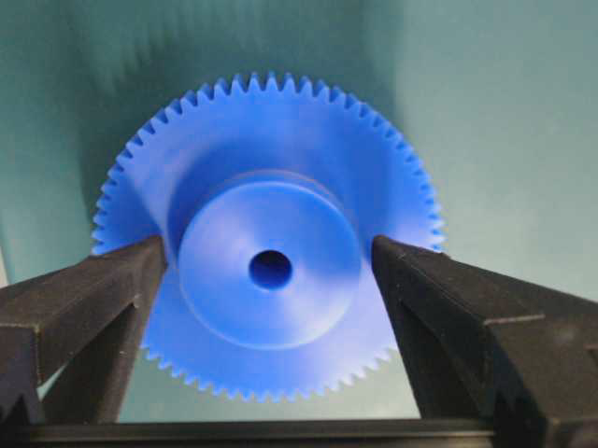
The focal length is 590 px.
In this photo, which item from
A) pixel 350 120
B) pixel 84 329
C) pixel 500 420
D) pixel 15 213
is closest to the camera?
pixel 500 420

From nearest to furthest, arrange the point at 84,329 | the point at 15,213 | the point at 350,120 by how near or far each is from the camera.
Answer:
1. the point at 84,329
2. the point at 350,120
3. the point at 15,213

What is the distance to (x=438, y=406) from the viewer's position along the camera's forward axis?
0.123 meters

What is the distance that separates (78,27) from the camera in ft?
0.548

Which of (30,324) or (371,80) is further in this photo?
(371,80)

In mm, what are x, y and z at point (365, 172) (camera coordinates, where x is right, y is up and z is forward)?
(22, 14, 168)

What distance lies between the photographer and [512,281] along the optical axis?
0.379 ft

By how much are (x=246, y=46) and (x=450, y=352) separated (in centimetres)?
10.6

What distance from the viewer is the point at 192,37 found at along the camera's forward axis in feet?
0.555

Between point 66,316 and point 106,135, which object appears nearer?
point 66,316

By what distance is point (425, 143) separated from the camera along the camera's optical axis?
0.182 m

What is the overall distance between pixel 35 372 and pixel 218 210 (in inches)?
2.97

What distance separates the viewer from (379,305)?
17.7cm

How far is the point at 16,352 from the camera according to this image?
3.55 inches

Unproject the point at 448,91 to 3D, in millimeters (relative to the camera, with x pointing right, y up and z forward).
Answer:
(48, 38, 177)

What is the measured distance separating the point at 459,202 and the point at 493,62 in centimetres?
4.4

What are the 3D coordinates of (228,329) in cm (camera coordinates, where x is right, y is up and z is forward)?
(-1.7, -3.2, 17.2)

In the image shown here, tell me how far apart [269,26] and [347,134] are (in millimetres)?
38

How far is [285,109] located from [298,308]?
0.184 feet

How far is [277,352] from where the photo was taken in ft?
0.588

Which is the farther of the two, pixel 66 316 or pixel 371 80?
pixel 371 80

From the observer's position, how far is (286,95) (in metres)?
0.162
